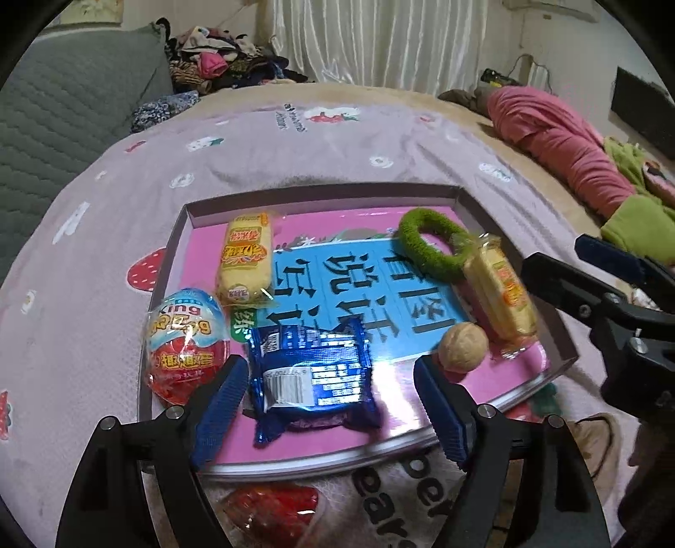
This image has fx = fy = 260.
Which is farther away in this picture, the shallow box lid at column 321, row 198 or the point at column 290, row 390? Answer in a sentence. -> Between the point at column 290, row 390 and the shallow box lid at column 321, row 198, the one that lies farther from the camera is the shallow box lid at column 321, row 198.
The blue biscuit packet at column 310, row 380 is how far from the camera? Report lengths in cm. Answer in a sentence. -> The blue biscuit packet at column 310, row 380 lies at roughly 12.8 centimetres from the camera.
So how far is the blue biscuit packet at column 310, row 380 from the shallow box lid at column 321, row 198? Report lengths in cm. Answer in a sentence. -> From the blue biscuit packet at column 310, row 380 to the shallow box lid at column 321, row 198 it is 18.2 centimetres.
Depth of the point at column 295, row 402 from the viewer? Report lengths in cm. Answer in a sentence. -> The point at column 295, row 402 has a depth from the camera of 12.0 centimetres.
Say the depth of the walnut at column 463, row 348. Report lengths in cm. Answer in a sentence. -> From the lens, the walnut at column 463, row 348 is about 14.3 centimetres away.
